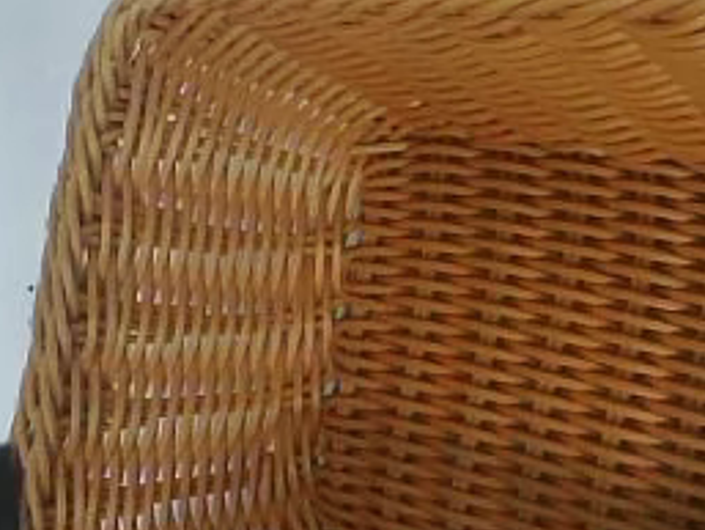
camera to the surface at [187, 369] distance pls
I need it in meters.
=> 0.361
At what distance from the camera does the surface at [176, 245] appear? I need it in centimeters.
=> 35.6
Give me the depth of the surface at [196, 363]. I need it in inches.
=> 14.3
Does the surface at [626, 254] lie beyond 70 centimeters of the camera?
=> No.
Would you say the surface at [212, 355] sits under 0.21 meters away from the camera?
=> No.
